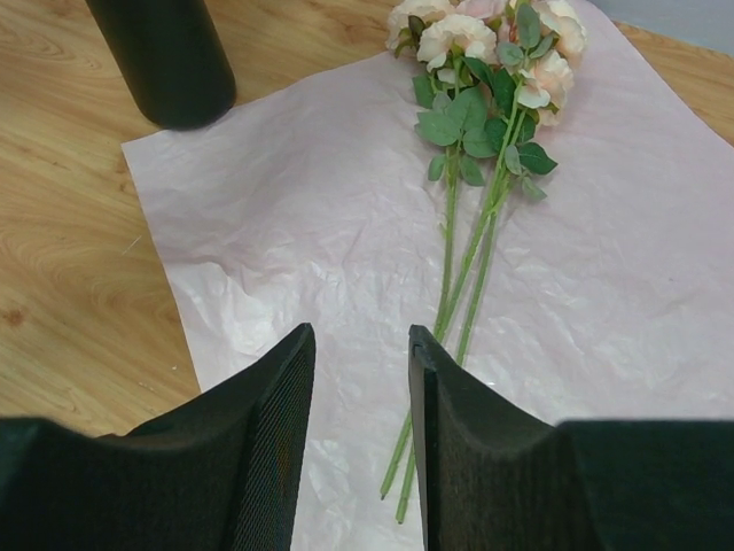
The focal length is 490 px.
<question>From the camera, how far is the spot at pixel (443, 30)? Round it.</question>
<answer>0.46 m</answer>
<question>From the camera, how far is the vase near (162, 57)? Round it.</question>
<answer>0.42 m</answer>
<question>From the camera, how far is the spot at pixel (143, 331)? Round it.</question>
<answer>0.39 m</answer>
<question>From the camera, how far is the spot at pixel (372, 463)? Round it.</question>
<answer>0.34 m</answer>
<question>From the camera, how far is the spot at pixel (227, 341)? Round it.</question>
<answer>0.37 m</answer>
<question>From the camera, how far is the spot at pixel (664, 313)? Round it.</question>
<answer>0.38 m</answer>
